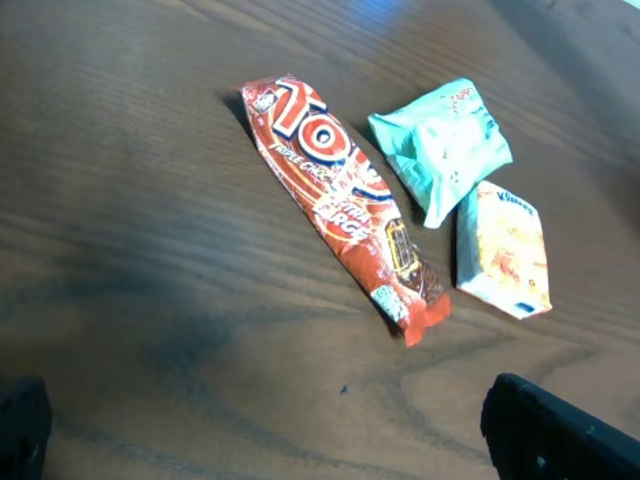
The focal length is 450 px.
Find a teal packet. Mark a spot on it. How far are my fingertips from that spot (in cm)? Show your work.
Where the fingertips would meet: at (251, 402), depth ≈ 9.5 cm
Teal packet: at (443, 146), depth ≈ 27.9 cm
Ahead = object depth − fingertip depth = 27.9 − 9.5 = 18.4 cm
Right of the fingertips ≈ 11.9 cm
Down from the fingertips ≈ -9.6 cm
Distance = √(ahead² + right² + down²) = √(18.4² + 11.9² + (-9.6)²) = 23.9 cm
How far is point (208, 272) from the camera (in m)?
0.209
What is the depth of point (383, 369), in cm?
22.7
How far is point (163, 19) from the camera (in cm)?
26.1
